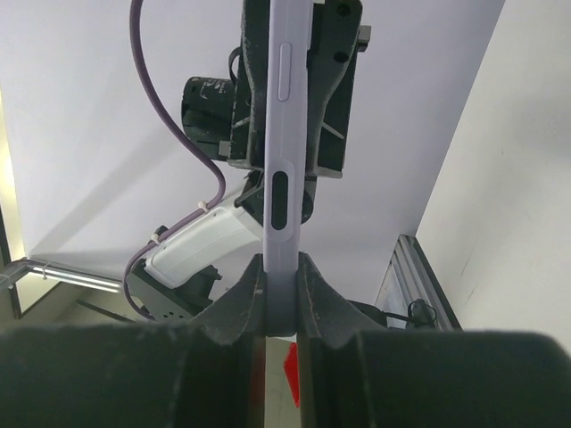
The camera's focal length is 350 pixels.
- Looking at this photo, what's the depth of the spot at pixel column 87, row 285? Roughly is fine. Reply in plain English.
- Close to 0.93 m.
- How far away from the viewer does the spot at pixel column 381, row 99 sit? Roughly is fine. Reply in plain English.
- I'd say 0.67 m.
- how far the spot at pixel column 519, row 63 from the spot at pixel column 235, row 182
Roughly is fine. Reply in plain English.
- roughly 0.53 m
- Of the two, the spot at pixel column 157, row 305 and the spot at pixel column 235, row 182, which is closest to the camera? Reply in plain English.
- It looks like the spot at pixel column 157, row 305 is nearer.
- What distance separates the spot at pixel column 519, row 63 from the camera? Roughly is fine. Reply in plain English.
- The camera is 0.44 m from the spot at pixel column 519, row 63.
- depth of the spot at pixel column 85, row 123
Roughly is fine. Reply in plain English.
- The depth is 0.73 m.
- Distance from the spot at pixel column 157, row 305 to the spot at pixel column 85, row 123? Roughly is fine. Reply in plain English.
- About 0.49 m.
